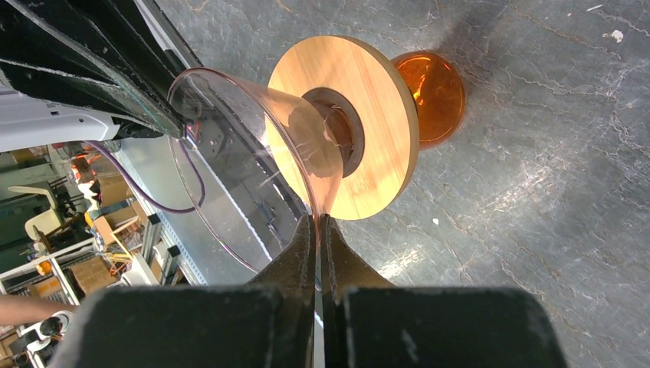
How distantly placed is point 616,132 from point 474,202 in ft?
0.383

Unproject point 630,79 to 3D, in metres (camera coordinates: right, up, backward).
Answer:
(0.201, 0.069, -0.215)

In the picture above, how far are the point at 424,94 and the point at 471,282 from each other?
19.9 centimetres

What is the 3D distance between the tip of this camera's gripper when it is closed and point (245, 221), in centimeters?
6.7

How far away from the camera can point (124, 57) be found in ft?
0.491

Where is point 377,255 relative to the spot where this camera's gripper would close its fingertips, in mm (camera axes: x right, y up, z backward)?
(70, -72, -270)

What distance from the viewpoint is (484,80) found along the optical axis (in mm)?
271

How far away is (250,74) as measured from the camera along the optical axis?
46.1cm

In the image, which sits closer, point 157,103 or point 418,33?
point 157,103

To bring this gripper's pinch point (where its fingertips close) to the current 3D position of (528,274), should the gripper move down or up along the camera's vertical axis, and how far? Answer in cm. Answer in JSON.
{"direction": "down", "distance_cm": 6.5}

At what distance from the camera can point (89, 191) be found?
2.899 metres

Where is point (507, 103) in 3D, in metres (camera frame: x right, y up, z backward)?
(0.149, 0.066, -0.266)

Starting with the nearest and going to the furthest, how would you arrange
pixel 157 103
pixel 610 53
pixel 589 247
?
pixel 157 103
pixel 610 53
pixel 589 247

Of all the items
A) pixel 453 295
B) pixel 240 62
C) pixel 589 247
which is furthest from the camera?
pixel 240 62

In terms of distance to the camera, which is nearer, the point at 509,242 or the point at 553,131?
the point at 553,131

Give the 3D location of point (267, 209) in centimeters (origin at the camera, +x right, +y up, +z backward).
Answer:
(-3.4, -1.5, -19.7)

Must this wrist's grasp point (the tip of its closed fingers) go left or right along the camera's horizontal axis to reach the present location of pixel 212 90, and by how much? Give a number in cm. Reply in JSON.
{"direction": "left", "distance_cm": 5.4}

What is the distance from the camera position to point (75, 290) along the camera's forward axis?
3056 millimetres

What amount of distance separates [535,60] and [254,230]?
237 mm

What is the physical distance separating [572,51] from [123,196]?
3570 millimetres

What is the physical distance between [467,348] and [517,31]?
0.284m

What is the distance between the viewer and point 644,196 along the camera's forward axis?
0.756ft

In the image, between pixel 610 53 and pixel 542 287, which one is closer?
pixel 610 53

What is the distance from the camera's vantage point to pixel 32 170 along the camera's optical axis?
4.074 m

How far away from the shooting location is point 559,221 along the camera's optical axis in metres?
0.271

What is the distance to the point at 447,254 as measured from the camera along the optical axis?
0.352 metres

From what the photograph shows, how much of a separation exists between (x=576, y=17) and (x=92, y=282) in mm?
3923
